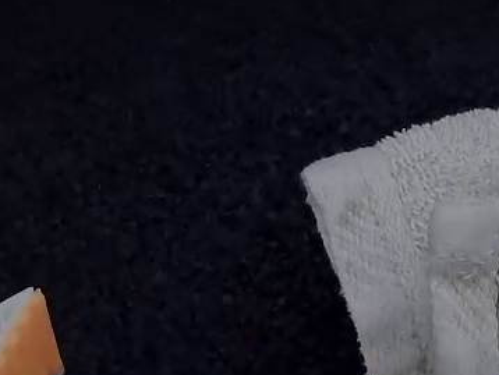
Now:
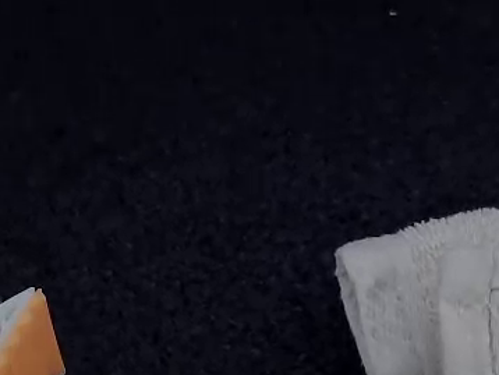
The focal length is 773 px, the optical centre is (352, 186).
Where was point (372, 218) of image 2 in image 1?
[353, 128]
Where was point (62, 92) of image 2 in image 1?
out of view
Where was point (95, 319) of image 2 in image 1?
[45, 276]
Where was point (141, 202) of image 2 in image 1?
[88, 135]
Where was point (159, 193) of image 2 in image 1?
[107, 121]
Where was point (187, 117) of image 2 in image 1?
[135, 33]
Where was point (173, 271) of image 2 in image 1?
[128, 210]
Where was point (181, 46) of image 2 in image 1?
out of view
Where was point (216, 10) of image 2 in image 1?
out of view
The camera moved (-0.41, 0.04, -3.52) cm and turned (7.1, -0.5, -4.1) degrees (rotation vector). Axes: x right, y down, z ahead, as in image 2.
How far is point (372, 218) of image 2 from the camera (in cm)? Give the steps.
In image 1: (353, 128)
Lens distortion: small
Without the rotation = (353, 128) rotated by (-7.1, 0.5, 4.1) degrees = (360, 224)
Shift in x = 360 − 372 = -12 px
Pixels from centre = 360 − 352 = 8 px
Depth = (focal length × move right − pixels from centre × move ahead) / shift = (773 × (-0.41) − 8 × (-3.52)) / (-12) = (-316.93 − (-28.16)) / (-12) = -288.77 / (-12) = 24.1 cm
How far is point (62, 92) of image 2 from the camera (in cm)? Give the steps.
In image 1: out of view, so can't triangulate
Depth by eye ≈ 26.3 cm
